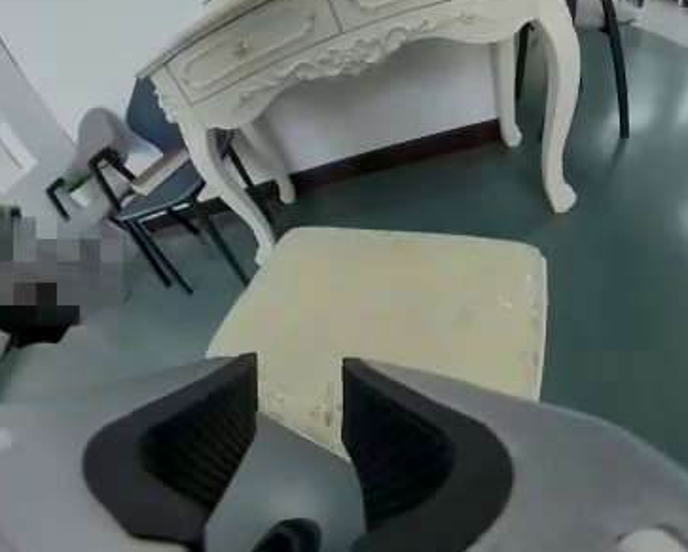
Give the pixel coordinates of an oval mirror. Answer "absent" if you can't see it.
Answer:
absent
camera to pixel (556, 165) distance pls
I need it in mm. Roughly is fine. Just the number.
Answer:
666
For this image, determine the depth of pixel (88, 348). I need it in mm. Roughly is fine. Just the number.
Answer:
1098
